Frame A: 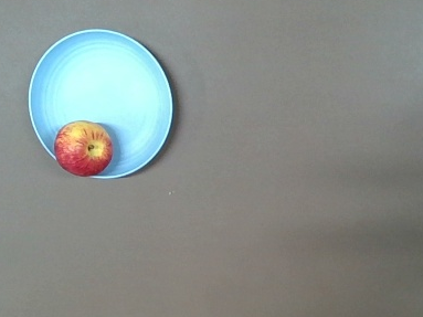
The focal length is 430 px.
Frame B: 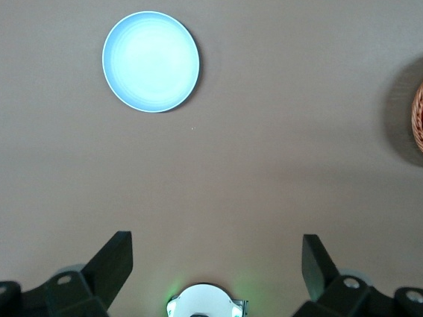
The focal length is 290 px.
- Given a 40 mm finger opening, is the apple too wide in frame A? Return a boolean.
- True
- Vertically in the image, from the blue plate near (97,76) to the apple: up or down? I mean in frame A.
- Down.
